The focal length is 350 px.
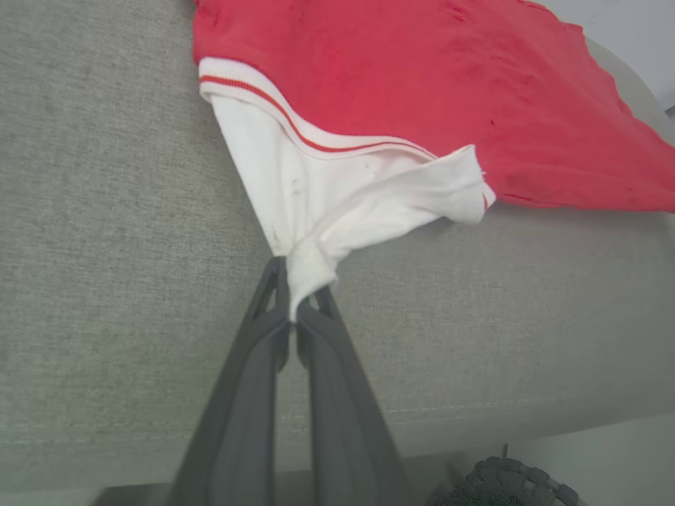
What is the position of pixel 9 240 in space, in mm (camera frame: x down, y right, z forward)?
(-4, -123, 115)

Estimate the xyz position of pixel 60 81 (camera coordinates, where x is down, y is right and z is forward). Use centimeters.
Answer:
(-7.4, -11.9, 13.1)

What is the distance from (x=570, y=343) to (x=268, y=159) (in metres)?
0.24

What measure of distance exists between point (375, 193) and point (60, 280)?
0.14 metres

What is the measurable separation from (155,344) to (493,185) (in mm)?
210

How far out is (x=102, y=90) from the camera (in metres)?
0.14

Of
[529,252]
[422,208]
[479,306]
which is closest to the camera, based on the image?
[422,208]

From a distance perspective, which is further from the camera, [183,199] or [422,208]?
[422,208]

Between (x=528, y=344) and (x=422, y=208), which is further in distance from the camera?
(x=528, y=344)

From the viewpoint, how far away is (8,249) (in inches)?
4.50

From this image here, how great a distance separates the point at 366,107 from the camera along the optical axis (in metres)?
0.20

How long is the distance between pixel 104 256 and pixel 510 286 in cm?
22.7

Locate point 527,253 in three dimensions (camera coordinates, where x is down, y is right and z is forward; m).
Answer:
(0.000, 0.128, 0.242)

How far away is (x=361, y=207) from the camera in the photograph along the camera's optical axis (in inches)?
6.25

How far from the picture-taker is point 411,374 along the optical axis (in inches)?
7.25

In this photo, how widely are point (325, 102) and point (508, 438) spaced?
0.23 meters

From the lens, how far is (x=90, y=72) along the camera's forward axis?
0.452ft

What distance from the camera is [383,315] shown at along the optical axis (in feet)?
0.59

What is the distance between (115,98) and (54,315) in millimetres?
96

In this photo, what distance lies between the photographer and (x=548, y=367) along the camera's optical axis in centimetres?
23.7

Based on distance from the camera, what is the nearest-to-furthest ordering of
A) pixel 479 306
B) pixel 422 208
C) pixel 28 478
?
pixel 28 478, pixel 422 208, pixel 479 306

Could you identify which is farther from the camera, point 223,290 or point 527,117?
point 527,117

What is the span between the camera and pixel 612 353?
27.4 centimetres
